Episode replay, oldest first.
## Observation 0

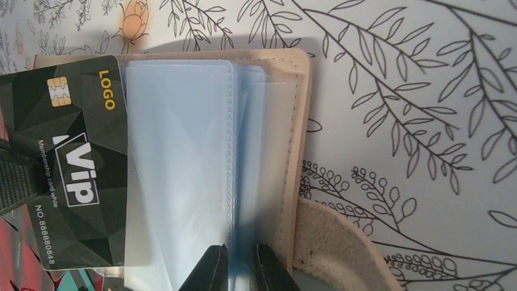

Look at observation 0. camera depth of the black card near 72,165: 123 mm
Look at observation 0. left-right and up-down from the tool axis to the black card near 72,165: left: 70 mm, up: 14 mm
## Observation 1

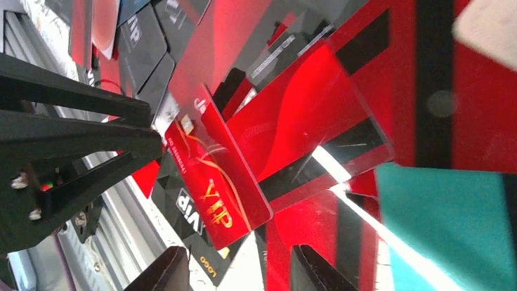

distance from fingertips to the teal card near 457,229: 70 mm
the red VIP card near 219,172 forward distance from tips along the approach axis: 79 mm
